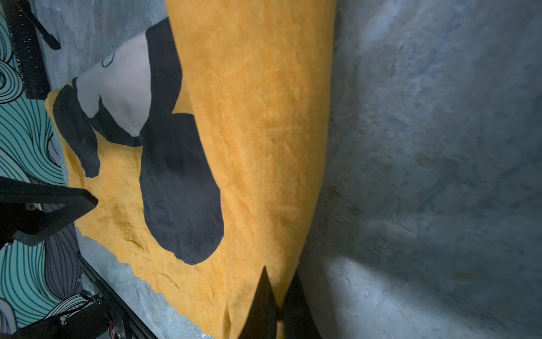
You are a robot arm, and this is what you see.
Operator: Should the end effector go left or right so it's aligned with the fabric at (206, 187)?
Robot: left
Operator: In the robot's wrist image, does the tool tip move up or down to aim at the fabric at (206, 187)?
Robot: up
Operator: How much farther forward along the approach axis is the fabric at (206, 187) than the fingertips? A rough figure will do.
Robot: 54mm
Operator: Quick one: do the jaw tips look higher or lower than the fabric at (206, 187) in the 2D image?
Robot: lower
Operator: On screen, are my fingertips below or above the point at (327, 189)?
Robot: below
